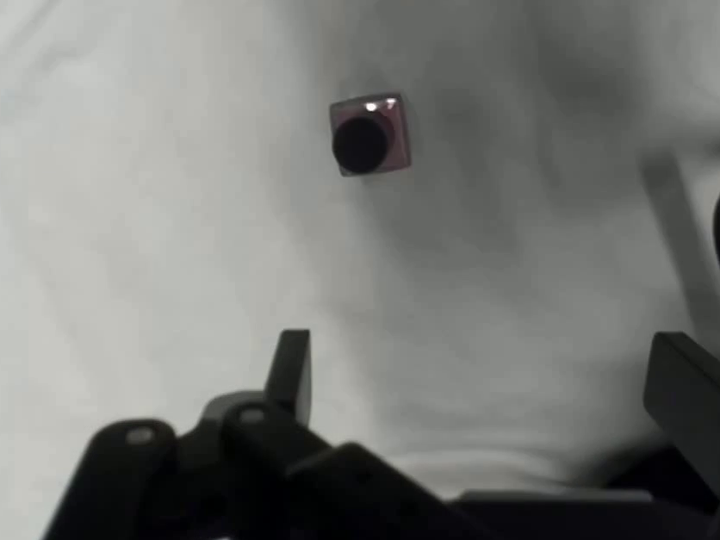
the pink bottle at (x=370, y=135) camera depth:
21.4 centimetres
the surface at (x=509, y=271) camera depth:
27.7 centimetres
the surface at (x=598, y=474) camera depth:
29.7 centimetres
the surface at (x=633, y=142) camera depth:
25.8 centimetres
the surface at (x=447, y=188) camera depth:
27.1 centimetres
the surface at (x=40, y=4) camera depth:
26.7 centimetres
